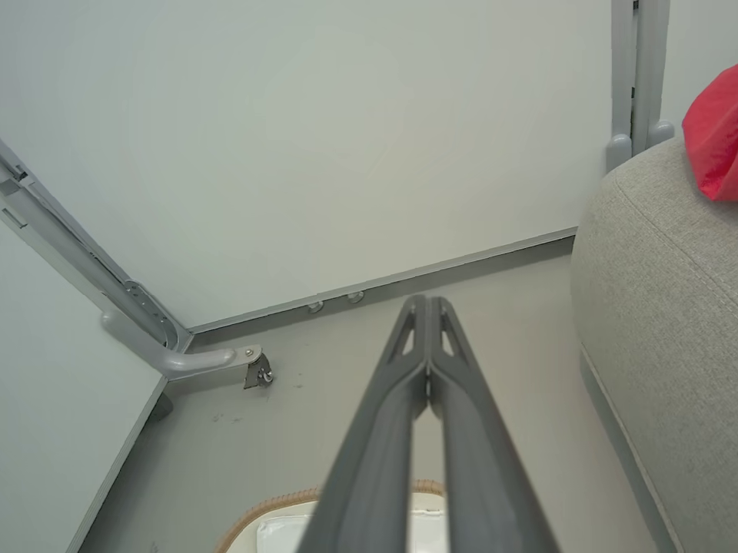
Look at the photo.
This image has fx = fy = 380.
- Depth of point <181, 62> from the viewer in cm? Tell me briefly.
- Depth: 57.4 cm.
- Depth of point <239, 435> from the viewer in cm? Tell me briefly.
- Depth: 73.5 cm.
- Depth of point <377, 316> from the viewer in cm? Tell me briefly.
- Depth: 83.6 cm.
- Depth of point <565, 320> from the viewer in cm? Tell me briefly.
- Depth: 63.0 cm.
